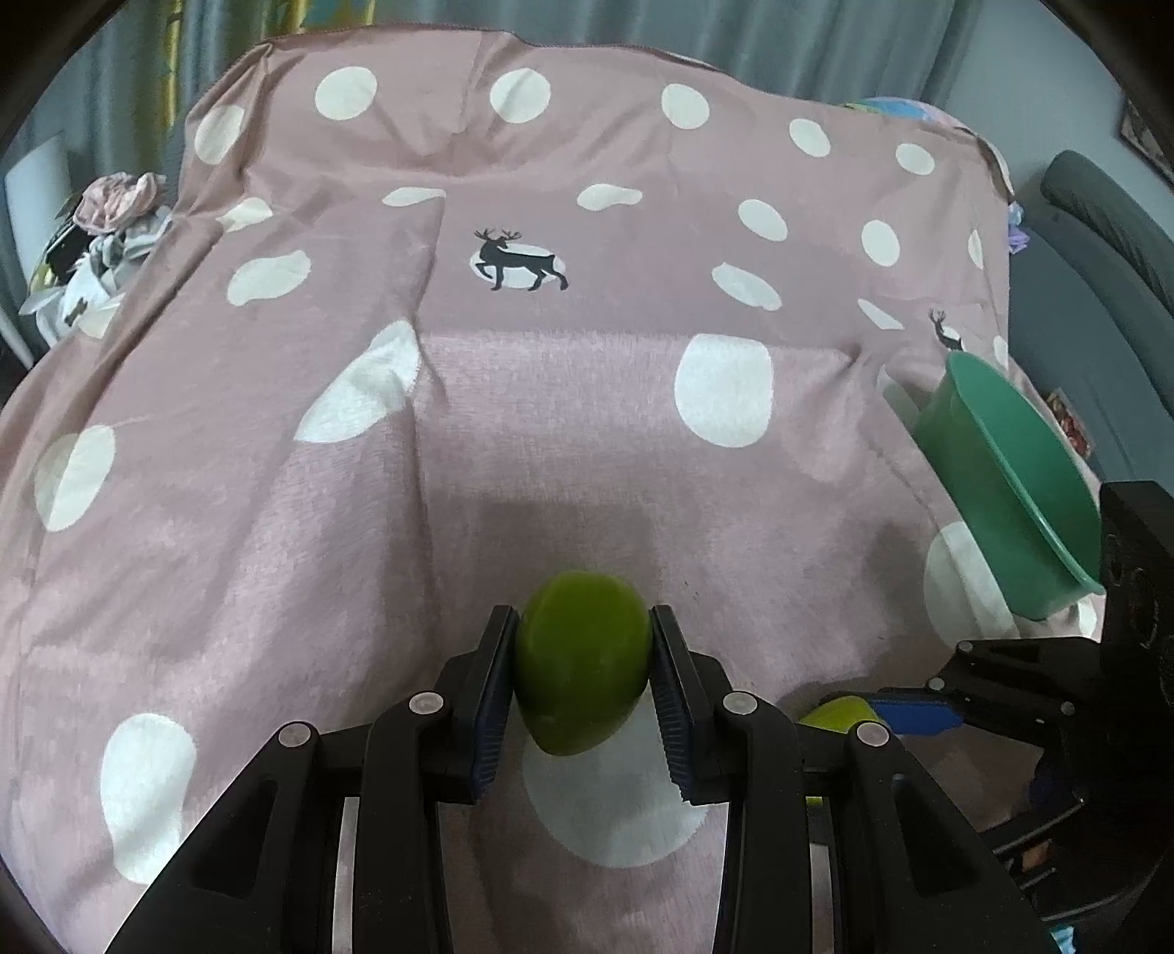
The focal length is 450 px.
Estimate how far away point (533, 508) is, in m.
0.18
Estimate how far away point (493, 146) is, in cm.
36.7
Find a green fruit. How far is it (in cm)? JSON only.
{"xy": [585, 637], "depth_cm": 9.6}
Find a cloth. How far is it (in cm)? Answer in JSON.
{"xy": [275, 492], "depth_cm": 13.8}
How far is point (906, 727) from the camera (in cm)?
12.3
